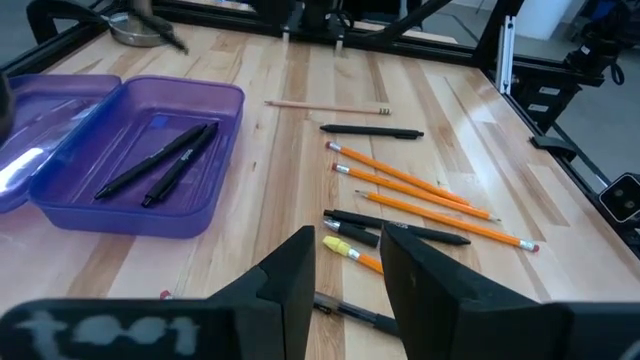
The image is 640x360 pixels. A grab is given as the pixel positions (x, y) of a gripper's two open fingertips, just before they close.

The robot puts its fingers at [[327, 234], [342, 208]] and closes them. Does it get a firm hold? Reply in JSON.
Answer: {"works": true}

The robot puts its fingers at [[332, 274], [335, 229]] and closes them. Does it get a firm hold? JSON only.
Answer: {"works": false, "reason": "finger_hits_object"}

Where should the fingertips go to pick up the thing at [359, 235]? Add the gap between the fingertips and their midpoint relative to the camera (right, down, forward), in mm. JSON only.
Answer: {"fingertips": [[340, 250], [360, 204]], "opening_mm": 63, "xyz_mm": [28, 40, 307]}

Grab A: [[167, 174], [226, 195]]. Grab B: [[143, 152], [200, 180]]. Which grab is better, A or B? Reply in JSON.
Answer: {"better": "B", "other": "blocked"}

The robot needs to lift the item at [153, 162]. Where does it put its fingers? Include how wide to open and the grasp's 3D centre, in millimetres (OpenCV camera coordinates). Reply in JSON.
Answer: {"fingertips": [[152, 151], [198, 172]], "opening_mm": 60, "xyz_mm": [-152, -22, 333]}

